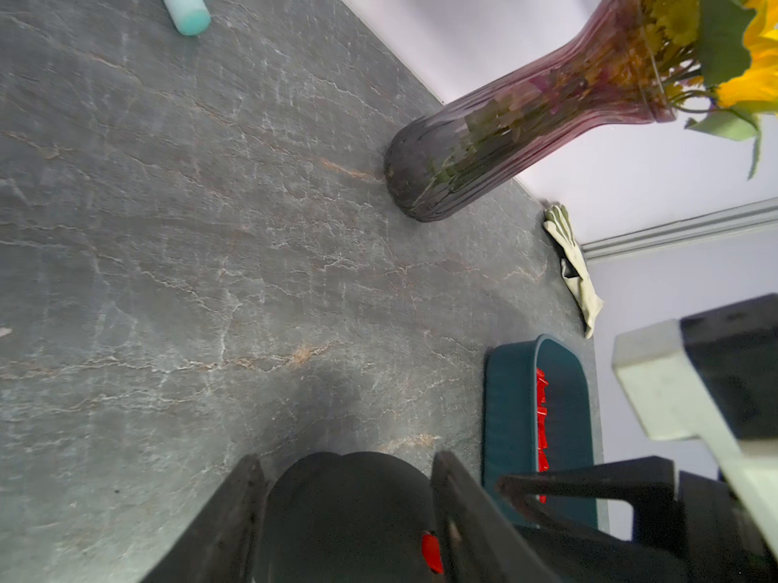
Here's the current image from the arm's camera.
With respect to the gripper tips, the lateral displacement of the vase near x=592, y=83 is 17.3 cm to the right.
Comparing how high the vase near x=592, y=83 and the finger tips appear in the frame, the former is higher.
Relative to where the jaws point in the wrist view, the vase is 10.3 cm up.
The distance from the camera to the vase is 22.6 cm.
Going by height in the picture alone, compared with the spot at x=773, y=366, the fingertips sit lower.
